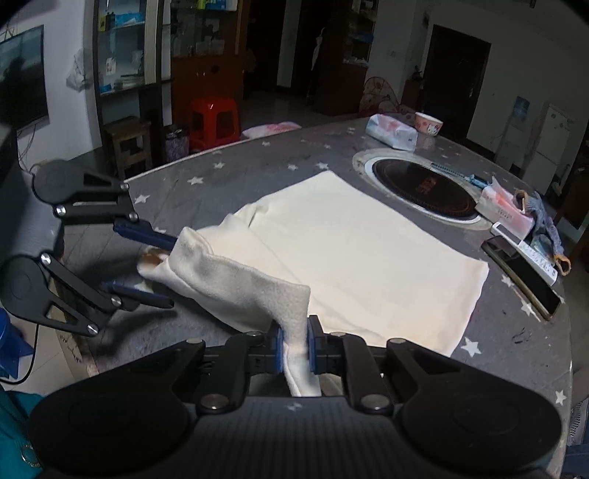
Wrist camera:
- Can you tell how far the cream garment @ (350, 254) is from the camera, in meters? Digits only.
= 0.290
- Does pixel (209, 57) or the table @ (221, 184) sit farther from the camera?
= pixel (209, 57)
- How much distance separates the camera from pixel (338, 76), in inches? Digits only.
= 123.4
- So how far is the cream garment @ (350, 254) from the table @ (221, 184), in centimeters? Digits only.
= 21.5
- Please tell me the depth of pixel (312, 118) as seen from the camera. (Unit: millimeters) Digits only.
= 3218
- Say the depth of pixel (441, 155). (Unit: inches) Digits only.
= 26.6
